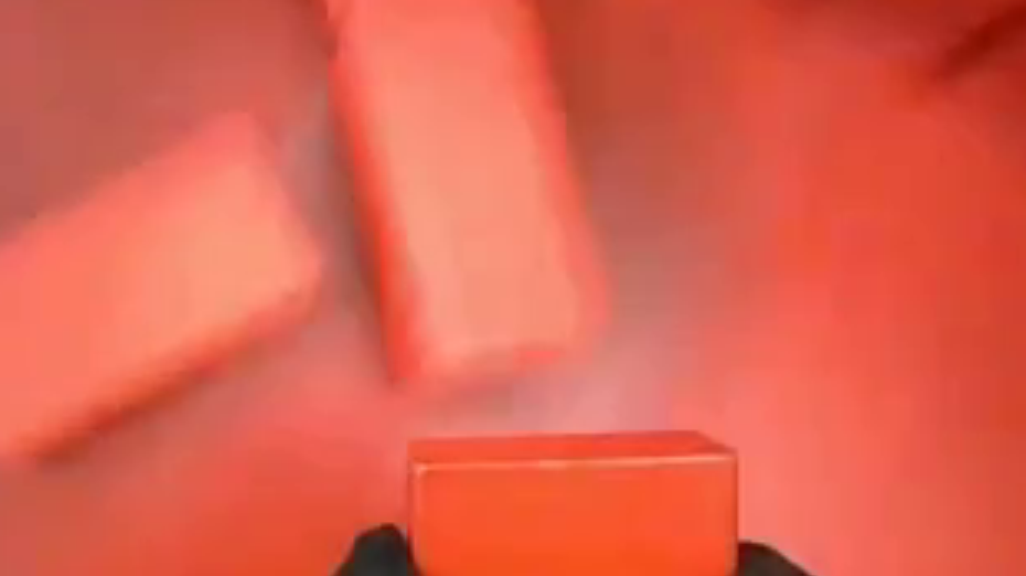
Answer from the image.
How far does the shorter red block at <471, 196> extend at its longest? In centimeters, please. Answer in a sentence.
The longest side of the shorter red block at <471, 196> is approximately 6 centimetres.
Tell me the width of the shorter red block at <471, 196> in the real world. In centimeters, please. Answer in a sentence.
The breadth of the shorter red block at <471, 196> is about 4 centimetres.
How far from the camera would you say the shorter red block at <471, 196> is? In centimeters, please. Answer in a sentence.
From where the picture was taken, the shorter red block at <471, 196> is about 18 centimetres away.
